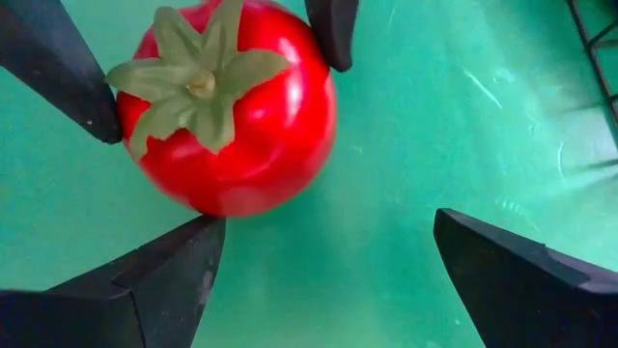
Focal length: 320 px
To get the tool pointing straight at the tomato, which way do I go and by how much? Report lengths in cm. 3.2 cm left, then 2.2 cm up
